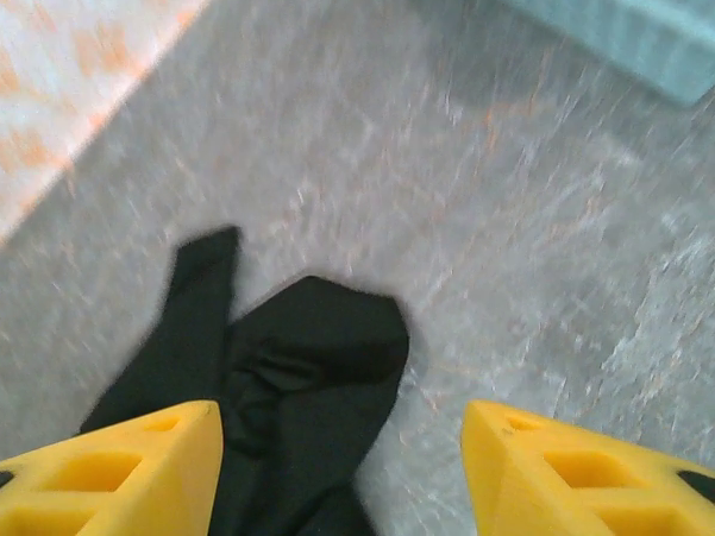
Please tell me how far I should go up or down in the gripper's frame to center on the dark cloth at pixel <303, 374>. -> Down: 15.3cm.
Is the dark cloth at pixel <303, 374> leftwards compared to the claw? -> Yep.
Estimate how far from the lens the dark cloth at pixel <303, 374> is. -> 32.9cm.
